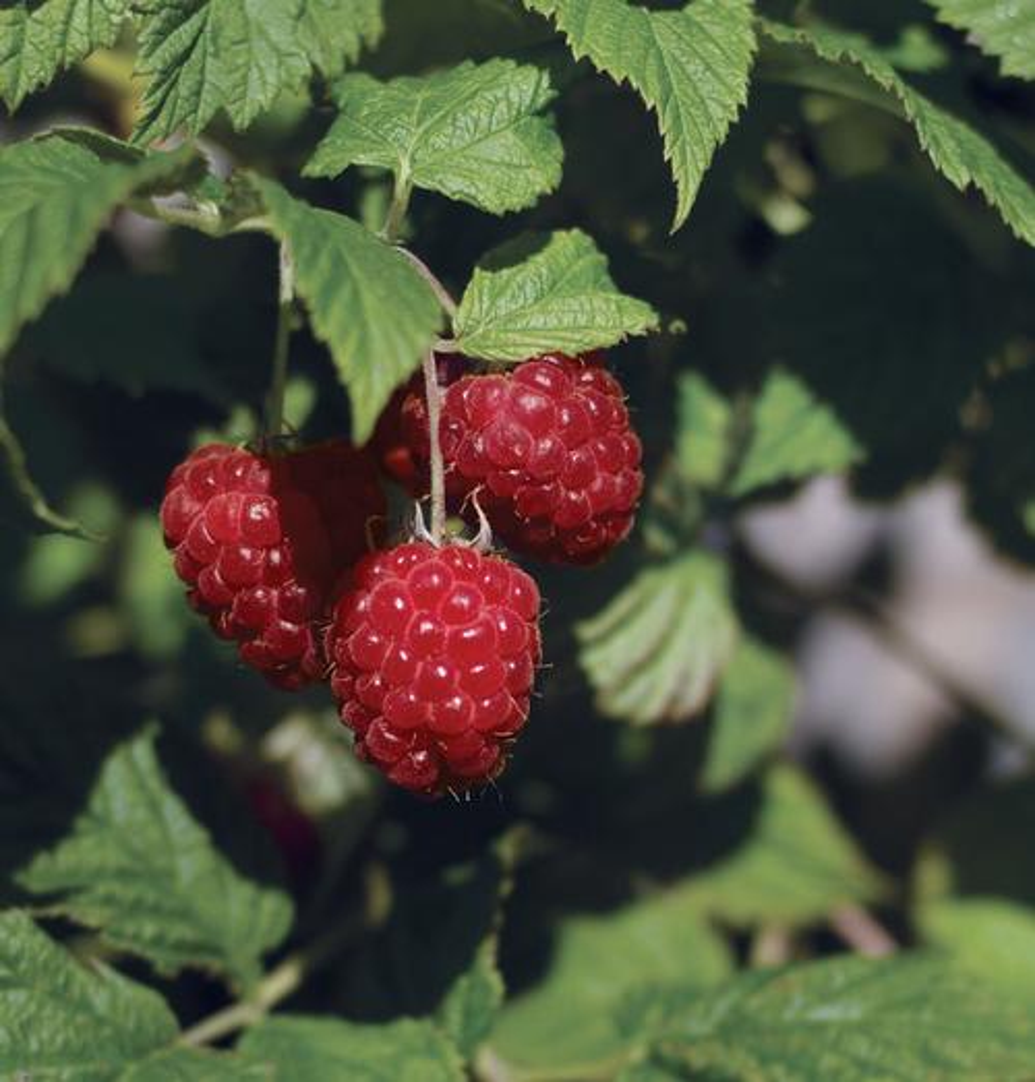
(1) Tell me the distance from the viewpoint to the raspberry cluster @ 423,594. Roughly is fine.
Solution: 0.24m
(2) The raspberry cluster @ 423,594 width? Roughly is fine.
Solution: 0.04m
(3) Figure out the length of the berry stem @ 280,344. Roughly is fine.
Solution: 0.02m
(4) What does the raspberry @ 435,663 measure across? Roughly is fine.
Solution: 0.02m
